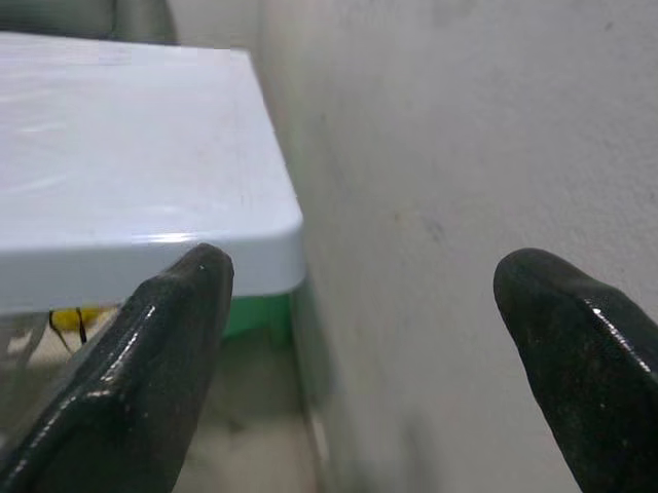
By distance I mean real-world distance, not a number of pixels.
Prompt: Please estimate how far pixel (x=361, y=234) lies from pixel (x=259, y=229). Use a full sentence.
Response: A straight line from pixel (x=361, y=234) to pixel (x=259, y=229) would be 11.9 in long.

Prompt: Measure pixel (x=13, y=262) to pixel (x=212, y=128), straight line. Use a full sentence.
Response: distance from pixel (x=13, y=262) to pixel (x=212, y=128) is roughly 9.2 in

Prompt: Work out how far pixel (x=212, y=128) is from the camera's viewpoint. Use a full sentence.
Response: From the viewpoint of this photo, pixel (x=212, y=128) is 16.6 in away.

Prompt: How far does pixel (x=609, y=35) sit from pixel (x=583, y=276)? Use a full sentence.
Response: Measured point to point, pixel (x=583, y=276) and pixel (x=609, y=35) are 6.6 in apart.

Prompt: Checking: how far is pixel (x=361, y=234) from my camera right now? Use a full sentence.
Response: Pixel (x=361, y=234) has a depth from the camera of 21.7 in.

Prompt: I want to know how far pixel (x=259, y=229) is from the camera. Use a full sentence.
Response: In this image, the depth of pixel (x=259, y=229) is roughly 10.3 in.

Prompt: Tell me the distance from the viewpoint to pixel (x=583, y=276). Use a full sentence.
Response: Pixel (x=583, y=276) has a depth from the camera of 3.1 in.

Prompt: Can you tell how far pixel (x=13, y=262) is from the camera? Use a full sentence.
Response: Along the camera's viewing axis, pixel (x=13, y=262) is 9.2 in out.

